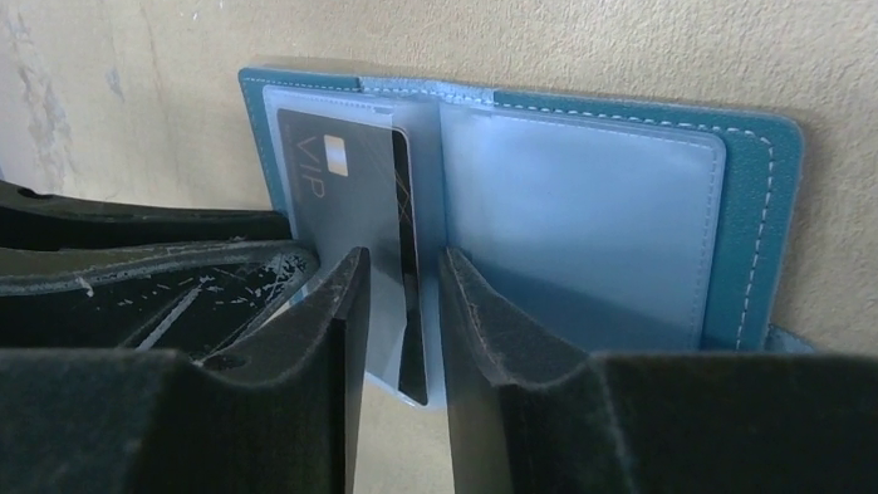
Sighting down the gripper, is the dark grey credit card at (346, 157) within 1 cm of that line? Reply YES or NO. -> NO
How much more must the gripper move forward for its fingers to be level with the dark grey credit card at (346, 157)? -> 2 cm
